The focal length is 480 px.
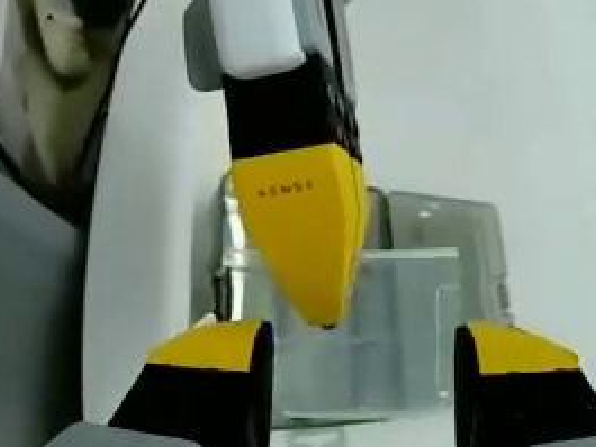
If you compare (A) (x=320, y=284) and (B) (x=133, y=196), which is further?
(B) (x=133, y=196)

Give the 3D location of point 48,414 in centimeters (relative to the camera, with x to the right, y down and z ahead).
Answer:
(-15.7, 12.8, 25.4)

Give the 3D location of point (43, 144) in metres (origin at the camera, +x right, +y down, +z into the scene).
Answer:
(-0.588, -0.147, 0.977)

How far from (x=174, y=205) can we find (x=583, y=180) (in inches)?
17.97

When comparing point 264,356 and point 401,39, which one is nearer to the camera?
point 264,356

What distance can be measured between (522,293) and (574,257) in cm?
9.8

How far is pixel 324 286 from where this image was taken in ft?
0.40

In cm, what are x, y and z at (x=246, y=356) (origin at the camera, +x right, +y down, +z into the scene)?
(-1.1, 2.8, 9.7)

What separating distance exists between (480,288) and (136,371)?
0.27 meters

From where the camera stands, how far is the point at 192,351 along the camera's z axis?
0.318 feet

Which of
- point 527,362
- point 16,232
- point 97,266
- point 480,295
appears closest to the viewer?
point 527,362

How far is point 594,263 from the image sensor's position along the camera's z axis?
1.507 feet

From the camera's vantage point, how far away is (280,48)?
10.3 centimetres

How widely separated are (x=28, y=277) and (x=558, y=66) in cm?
63.8

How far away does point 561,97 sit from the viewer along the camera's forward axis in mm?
525

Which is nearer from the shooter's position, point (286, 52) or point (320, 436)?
point (286, 52)

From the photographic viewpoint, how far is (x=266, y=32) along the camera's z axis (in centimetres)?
10.2

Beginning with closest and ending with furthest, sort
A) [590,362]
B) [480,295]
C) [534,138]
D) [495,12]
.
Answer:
[480,295] → [590,362] → [534,138] → [495,12]

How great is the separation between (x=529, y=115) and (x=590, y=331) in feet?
0.84

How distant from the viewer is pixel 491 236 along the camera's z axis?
37.8 cm

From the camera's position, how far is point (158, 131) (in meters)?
0.33

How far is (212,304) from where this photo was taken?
31.4 cm

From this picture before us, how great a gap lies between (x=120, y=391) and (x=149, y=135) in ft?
0.59
